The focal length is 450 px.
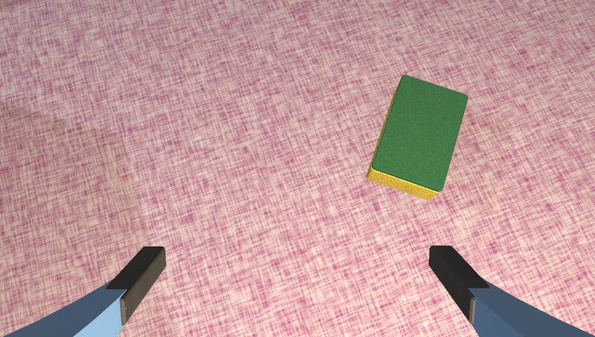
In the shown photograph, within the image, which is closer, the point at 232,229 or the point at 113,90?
the point at 232,229

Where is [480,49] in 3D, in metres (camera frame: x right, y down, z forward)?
(0.210, -0.136, 0.514)

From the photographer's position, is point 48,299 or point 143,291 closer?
point 143,291

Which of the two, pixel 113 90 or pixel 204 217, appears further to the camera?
pixel 113 90

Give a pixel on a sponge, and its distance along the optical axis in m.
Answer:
(418, 137), 0.437 m

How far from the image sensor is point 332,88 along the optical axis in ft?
1.631

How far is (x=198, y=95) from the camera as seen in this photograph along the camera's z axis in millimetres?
493

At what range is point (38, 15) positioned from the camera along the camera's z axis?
1.710ft

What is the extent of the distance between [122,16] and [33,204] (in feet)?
0.764

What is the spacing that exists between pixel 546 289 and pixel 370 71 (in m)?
0.285

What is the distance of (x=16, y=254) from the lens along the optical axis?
439 millimetres

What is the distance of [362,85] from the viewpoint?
49.9 centimetres

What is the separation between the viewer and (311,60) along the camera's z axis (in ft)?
1.665

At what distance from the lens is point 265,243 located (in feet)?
1.458

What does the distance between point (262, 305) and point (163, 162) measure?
17.7cm

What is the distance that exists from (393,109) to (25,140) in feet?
1.265

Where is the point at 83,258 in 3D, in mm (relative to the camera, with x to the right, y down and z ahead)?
(-209, 88, 438)

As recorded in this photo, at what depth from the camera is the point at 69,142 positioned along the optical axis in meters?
0.474
